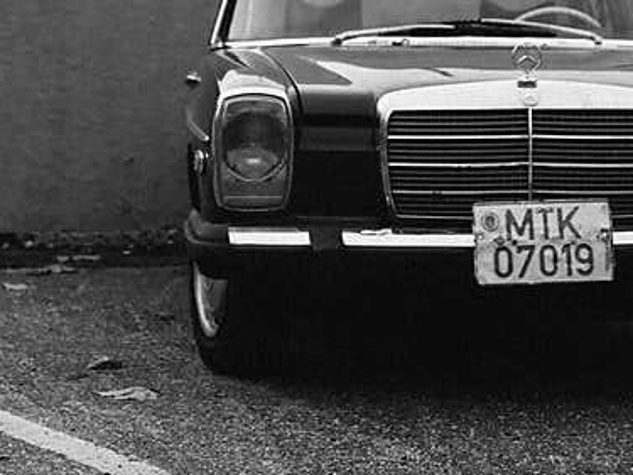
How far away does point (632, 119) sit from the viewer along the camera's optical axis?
4814 mm

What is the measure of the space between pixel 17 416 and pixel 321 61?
1348 millimetres

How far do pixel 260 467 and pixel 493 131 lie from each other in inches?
46.5

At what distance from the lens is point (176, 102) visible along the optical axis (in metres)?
8.82

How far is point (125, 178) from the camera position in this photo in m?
8.77

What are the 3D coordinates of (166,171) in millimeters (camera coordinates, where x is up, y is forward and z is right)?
(332, 8803, -757)

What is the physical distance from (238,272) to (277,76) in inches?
23.1

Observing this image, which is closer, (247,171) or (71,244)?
(247,171)

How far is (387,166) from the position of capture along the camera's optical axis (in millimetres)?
4738

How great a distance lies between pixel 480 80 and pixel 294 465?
4.13 ft

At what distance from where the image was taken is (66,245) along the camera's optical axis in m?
8.62

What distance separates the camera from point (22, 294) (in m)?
7.06

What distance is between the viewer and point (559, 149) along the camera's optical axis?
4.78 meters

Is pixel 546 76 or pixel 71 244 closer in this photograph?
pixel 546 76

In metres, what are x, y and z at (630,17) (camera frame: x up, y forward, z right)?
(0.73, 5.78, 1.04)

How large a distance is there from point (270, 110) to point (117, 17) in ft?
13.4

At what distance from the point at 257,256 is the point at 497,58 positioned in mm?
981

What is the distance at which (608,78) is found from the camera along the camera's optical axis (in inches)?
193

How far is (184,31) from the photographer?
8.74 meters

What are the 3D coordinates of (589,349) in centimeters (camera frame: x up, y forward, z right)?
(-38, 599, 93)

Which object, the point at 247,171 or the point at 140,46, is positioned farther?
the point at 140,46
